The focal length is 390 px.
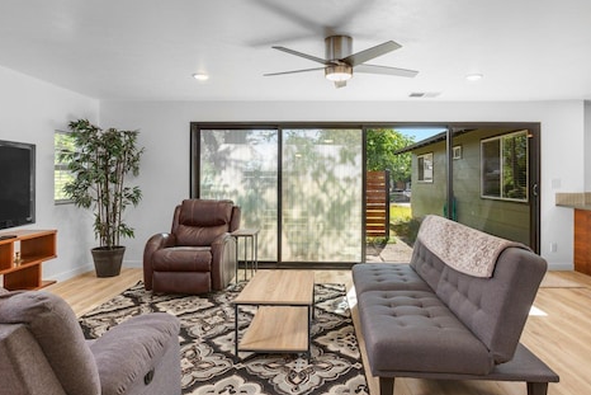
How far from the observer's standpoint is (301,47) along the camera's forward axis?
3276 mm

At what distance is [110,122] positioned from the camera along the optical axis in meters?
5.85

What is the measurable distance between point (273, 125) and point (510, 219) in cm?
410

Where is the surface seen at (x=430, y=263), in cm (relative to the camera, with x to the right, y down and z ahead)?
(112, 55, 318)

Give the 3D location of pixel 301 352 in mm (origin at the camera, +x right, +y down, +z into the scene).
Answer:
(50, 1073, 2779)

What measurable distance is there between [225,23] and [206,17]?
5.8 inches

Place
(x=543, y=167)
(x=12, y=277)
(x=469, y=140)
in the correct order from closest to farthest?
1. (x=12, y=277)
2. (x=543, y=167)
3. (x=469, y=140)

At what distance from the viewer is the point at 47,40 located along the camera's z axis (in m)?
3.37

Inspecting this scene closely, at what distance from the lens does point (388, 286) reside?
3.03 meters

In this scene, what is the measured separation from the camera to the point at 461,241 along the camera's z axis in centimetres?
259

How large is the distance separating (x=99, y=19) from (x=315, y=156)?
10.9 feet

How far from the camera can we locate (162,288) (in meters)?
4.38

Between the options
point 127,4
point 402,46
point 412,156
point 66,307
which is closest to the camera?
point 66,307

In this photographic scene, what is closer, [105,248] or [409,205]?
[105,248]

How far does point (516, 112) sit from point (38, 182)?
6.14 meters

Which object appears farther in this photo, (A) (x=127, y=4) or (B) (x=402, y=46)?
(B) (x=402, y=46)

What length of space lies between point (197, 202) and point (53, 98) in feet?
6.77

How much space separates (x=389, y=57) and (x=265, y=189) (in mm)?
2874

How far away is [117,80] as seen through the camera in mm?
4632

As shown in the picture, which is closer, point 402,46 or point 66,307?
point 66,307

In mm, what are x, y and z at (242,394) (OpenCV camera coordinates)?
(-296, 1144, 2374)

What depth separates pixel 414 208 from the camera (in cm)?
874

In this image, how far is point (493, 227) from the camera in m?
6.81
